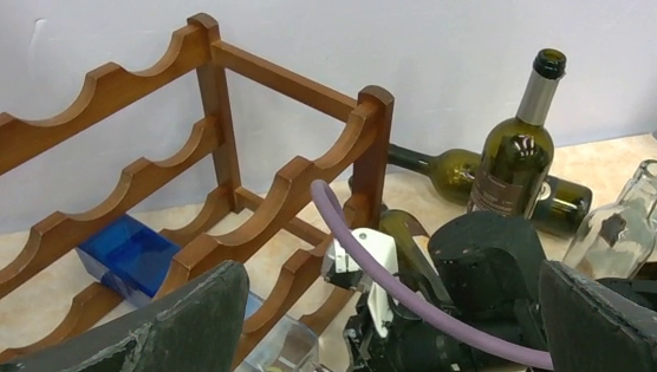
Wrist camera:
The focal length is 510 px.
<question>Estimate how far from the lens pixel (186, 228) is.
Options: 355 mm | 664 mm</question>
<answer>664 mm</answer>
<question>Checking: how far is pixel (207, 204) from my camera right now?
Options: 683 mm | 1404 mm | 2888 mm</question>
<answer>683 mm</answer>
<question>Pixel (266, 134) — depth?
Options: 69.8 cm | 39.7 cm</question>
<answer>69.8 cm</answer>
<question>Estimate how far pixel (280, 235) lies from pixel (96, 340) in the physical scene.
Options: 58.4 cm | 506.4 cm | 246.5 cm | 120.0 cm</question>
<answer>58.4 cm</answer>
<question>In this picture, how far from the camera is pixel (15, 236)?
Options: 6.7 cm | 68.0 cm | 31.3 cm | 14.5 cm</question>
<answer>68.0 cm</answer>
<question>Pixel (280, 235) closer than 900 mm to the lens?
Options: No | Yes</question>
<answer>Yes</answer>
